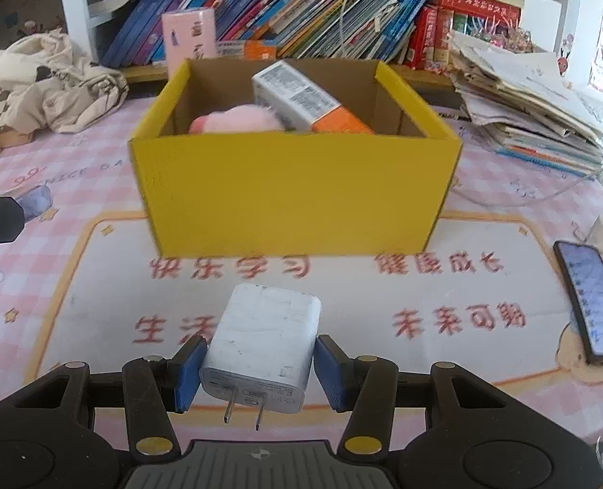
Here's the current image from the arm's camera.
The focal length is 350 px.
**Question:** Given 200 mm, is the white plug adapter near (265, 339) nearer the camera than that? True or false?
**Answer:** True.

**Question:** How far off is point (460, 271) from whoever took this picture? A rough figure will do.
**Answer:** 309 mm.

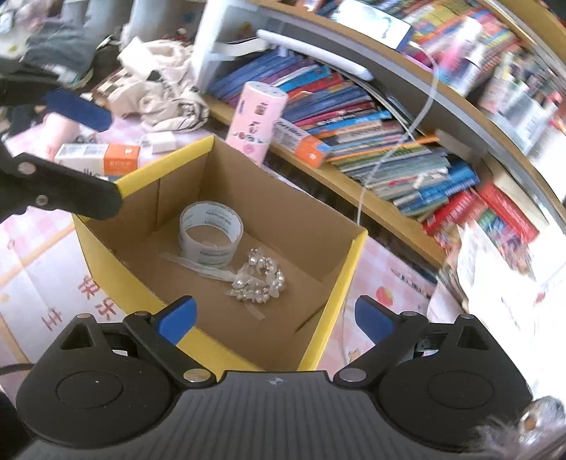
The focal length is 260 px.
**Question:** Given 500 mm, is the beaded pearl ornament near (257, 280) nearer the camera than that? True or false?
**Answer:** True.

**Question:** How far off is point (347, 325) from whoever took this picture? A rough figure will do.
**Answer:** 347 mm.

